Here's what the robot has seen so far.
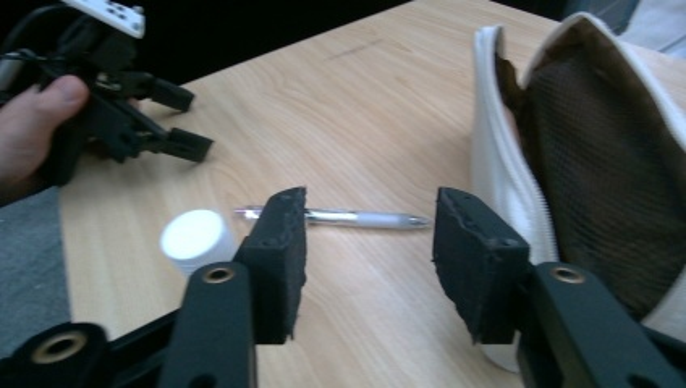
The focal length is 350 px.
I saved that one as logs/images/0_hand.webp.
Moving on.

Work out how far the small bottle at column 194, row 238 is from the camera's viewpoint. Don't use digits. Fourteen centimetres
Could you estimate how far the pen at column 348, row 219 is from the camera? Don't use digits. Twenty-six centimetres
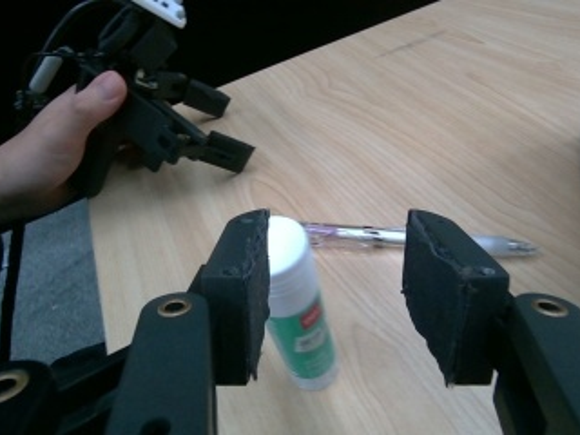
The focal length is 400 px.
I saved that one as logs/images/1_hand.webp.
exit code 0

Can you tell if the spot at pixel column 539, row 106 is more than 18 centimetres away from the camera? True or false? True
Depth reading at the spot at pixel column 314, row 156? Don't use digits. Thirty-one centimetres
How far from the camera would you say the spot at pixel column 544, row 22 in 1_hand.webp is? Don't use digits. Thirty-nine centimetres
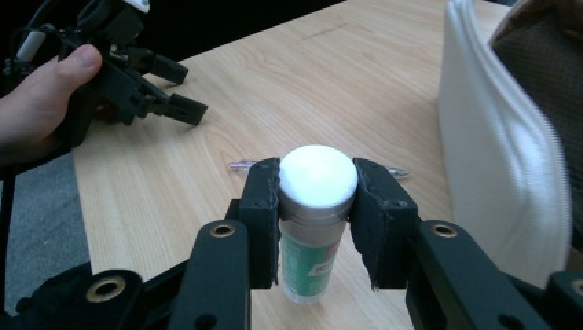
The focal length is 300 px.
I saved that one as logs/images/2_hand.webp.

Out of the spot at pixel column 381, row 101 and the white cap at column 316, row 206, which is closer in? The white cap at column 316, row 206
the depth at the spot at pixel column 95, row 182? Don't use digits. Twenty-eight centimetres
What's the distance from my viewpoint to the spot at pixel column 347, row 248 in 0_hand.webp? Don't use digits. Twenty-five centimetres
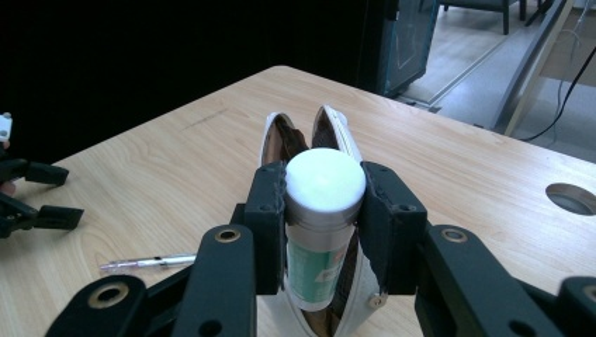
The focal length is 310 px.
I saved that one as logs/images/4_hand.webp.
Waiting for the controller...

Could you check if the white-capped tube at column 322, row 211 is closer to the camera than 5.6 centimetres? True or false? False
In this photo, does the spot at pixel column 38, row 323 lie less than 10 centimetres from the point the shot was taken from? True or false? False
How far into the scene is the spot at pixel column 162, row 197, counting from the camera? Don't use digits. Thirty-seven centimetres
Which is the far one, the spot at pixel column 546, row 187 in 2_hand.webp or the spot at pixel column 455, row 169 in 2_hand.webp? The spot at pixel column 455, row 169 in 2_hand.webp
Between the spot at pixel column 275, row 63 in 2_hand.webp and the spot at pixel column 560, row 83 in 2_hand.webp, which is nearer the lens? The spot at pixel column 560, row 83 in 2_hand.webp
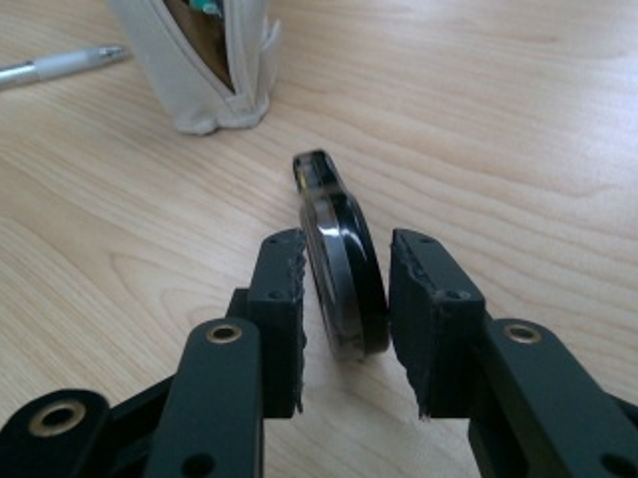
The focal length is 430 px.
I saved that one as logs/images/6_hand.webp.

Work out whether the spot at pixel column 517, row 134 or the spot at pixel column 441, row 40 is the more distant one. The spot at pixel column 441, row 40
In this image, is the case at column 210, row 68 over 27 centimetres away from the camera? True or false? False
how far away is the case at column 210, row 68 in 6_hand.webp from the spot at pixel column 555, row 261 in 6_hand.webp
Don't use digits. Fifteen centimetres
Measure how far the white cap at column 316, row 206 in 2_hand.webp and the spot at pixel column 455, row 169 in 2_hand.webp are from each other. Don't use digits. Sixteen centimetres
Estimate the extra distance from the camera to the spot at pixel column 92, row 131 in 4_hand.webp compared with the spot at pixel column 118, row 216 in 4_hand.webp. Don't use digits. Thirty-six centimetres
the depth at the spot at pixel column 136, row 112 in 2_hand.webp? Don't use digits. Twenty-six centimetres
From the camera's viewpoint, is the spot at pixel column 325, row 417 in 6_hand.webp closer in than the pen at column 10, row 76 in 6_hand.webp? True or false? True
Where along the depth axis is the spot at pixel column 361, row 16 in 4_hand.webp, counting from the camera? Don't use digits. One hundred forty centimetres
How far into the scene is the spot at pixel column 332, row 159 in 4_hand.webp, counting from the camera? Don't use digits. Ten centimetres
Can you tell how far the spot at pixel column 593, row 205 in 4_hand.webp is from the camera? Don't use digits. Thirty-three centimetres
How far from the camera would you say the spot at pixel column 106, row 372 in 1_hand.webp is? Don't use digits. Six centimetres
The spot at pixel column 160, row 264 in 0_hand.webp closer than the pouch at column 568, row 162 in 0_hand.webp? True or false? False
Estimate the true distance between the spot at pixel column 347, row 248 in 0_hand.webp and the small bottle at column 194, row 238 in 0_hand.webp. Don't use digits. Twelve centimetres
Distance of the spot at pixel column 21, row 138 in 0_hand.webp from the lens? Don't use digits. Twenty-six centimetres
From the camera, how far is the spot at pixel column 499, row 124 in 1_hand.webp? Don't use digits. Twenty-nine centimetres
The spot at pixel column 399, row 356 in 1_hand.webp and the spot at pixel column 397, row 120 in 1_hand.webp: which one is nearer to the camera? The spot at pixel column 399, row 356 in 1_hand.webp
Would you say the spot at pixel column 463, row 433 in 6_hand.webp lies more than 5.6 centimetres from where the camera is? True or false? True
